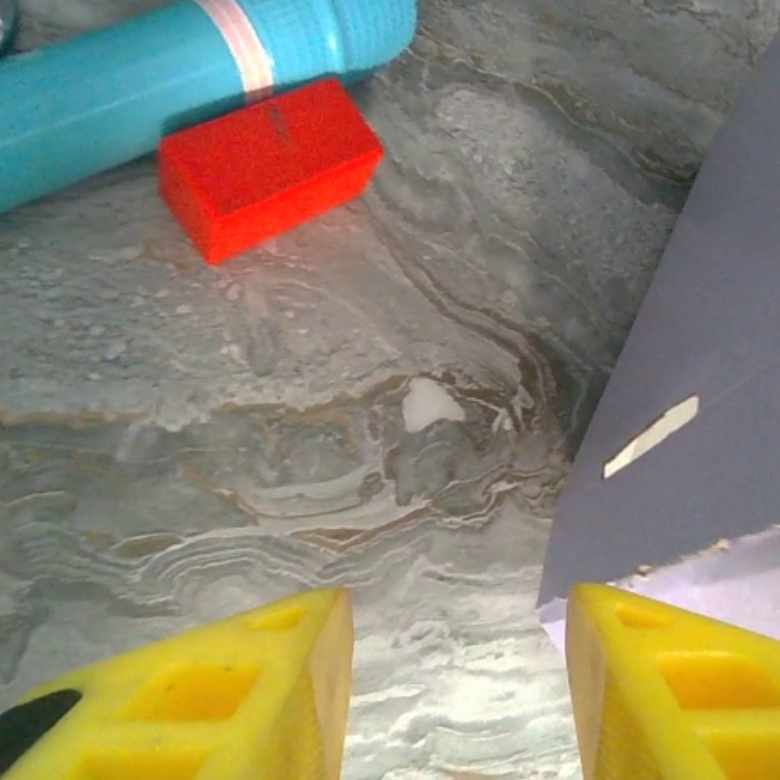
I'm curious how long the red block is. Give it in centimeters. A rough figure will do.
roughly 6 cm
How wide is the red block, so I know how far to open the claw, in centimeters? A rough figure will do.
roughly 4 cm
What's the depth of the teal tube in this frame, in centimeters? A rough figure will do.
roughly 18 cm
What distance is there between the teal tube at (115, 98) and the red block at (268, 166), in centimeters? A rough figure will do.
roughly 4 cm
